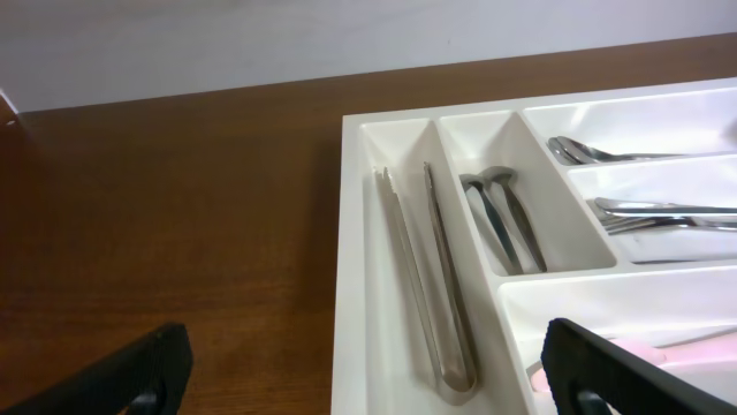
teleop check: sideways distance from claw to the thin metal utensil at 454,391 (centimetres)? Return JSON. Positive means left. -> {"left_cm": -5.2}
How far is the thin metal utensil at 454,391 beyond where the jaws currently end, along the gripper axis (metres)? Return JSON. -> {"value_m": 0.081}
